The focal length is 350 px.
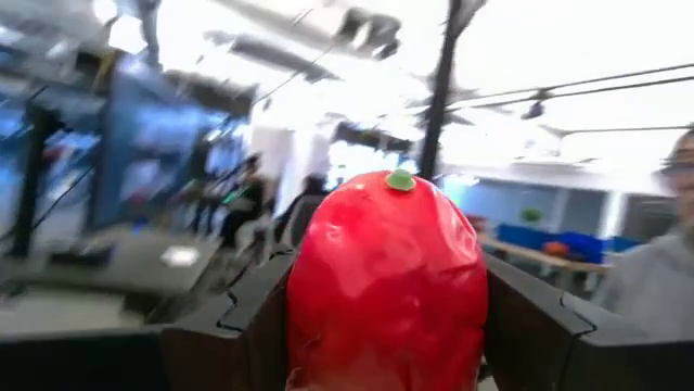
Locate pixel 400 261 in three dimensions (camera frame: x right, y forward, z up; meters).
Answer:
(0.011, 0.076, -0.013)

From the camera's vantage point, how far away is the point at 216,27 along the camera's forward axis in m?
3.63

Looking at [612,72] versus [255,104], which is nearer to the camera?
[612,72]

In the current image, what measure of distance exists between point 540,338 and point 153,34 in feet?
13.20

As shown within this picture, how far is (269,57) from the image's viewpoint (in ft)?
13.04

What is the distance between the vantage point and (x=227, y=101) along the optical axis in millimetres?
4302

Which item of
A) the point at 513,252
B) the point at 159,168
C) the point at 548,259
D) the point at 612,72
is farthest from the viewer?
the point at 612,72

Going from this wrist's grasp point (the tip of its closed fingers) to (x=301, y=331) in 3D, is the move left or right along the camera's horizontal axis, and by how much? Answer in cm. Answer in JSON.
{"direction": "left", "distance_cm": 2.1}

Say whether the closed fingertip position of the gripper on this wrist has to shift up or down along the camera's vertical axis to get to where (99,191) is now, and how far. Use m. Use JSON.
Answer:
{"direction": "up", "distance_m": 0.036}

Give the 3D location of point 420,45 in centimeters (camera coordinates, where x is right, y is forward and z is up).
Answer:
(73.8, 365.7, 160.9)

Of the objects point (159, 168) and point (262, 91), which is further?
point (262, 91)

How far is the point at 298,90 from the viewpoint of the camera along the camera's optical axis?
4.40 meters

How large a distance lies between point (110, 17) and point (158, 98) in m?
3.09

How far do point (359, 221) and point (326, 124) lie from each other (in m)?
4.72

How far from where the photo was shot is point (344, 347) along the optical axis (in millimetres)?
75

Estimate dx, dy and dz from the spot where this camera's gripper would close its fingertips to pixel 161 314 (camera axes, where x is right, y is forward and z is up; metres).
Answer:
(-0.469, 0.736, -0.261)

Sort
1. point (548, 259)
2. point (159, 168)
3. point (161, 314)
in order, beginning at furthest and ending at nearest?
point (548, 259)
point (159, 168)
point (161, 314)

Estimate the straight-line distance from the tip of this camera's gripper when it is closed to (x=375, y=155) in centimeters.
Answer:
481.2

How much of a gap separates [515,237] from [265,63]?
10.844ft

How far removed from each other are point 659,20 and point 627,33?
0.21 meters

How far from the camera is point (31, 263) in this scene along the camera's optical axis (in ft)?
2.80

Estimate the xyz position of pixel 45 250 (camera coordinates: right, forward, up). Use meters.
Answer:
(-0.782, 0.890, -0.131)

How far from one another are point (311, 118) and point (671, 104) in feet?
12.64

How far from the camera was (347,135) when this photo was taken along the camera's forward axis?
479.7 cm

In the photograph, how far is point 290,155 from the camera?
4614 millimetres

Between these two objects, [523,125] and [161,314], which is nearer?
[161,314]

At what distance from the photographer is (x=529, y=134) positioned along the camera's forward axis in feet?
14.34
